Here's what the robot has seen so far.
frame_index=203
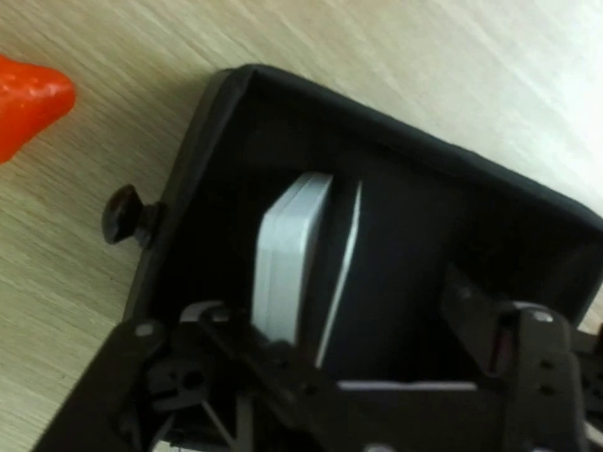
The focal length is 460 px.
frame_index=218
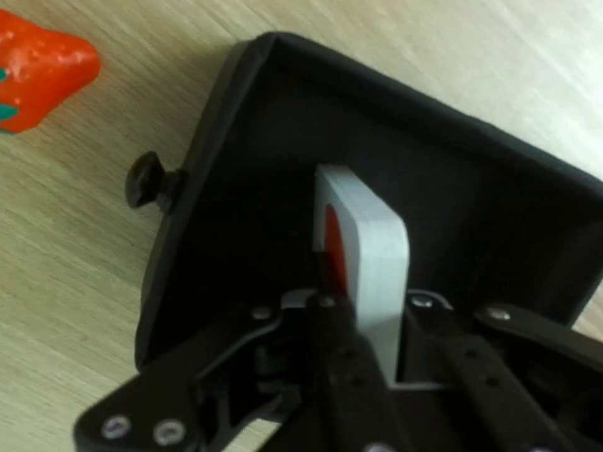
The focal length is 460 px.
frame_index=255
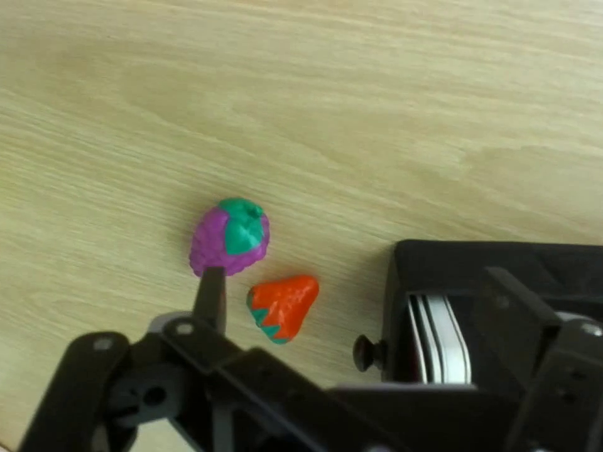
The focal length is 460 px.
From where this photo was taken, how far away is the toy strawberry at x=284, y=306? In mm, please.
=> Approx. 309 millimetres
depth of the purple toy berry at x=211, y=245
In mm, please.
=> Approx. 291 millimetres
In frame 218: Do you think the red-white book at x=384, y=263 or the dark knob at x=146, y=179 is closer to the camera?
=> The red-white book
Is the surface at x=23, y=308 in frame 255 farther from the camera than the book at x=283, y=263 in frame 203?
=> Yep
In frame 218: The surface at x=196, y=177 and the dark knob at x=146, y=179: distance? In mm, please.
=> Approx. 28 millimetres
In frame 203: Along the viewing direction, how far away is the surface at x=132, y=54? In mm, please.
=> Approx. 187 millimetres
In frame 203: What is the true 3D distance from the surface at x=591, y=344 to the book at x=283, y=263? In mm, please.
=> Approx. 81 millimetres
